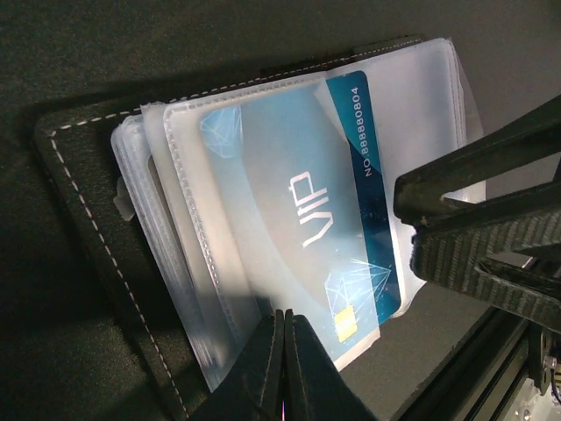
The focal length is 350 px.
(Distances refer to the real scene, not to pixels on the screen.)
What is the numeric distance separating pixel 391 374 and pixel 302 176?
0.115 m

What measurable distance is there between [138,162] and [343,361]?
0.295 feet

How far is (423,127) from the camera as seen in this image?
0.130m

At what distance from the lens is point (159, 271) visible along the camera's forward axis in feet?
0.280

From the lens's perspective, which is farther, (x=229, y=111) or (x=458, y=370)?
(x=458, y=370)

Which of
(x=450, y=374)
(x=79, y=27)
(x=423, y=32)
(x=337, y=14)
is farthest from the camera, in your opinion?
(x=450, y=374)

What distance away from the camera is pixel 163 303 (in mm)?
86

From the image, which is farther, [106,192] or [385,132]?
[385,132]

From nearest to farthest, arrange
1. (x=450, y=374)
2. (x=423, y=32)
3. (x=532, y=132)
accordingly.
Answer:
(x=532, y=132)
(x=423, y=32)
(x=450, y=374)

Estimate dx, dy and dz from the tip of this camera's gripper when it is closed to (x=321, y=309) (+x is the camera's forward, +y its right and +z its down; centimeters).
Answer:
(1.0, 1.2, -0.4)

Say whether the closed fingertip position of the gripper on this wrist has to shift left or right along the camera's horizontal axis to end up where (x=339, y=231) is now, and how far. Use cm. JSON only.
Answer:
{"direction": "right", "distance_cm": 1.7}

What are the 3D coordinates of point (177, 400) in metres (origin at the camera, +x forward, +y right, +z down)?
(0.090, -0.027, 0.049)

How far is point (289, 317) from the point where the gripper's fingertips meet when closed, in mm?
11

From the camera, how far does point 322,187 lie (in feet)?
0.329

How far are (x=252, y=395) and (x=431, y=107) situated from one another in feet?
0.397

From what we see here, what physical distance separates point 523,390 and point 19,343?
35.8 centimetres

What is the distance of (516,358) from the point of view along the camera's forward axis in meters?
0.273

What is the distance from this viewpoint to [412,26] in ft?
0.499

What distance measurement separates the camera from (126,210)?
7.9 cm

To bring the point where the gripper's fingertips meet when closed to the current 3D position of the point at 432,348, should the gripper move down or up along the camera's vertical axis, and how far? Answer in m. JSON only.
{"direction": "down", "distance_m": 0.039}

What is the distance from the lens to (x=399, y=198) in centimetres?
11.3

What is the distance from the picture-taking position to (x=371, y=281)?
119 millimetres

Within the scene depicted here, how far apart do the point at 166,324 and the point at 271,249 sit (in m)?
0.033

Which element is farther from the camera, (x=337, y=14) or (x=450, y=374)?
(x=450, y=374)

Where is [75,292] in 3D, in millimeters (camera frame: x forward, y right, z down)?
(74, -45, 17)

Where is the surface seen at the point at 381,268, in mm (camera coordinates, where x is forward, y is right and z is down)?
(121, 36, 20)
